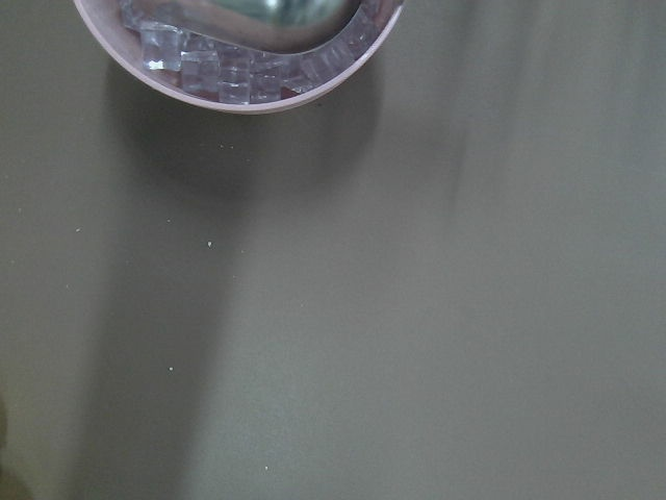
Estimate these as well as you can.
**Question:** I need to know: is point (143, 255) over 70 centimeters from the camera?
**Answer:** No

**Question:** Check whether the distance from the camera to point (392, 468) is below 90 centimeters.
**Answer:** Yes

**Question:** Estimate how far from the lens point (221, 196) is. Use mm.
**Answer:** Roughly 362 millimeters.

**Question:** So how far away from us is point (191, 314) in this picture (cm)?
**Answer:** 36 centimeters, roughly.

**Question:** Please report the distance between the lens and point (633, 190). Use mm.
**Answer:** About 371 millimeters from the camera.

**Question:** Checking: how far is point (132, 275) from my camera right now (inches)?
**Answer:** It's 14 inches away.

